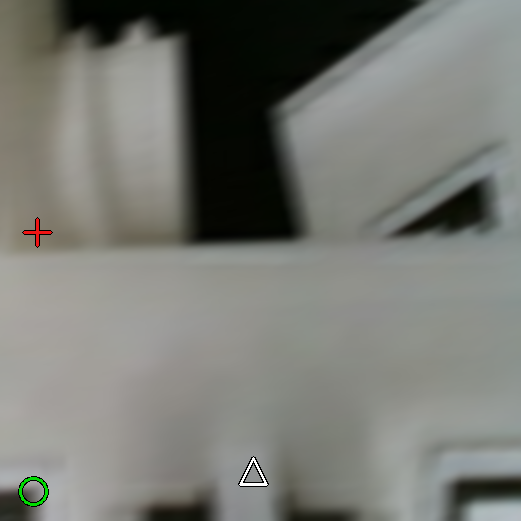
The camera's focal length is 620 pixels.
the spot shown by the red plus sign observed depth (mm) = 86
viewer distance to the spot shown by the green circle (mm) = 73
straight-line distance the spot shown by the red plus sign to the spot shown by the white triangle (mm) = 38
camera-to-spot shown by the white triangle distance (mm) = 72
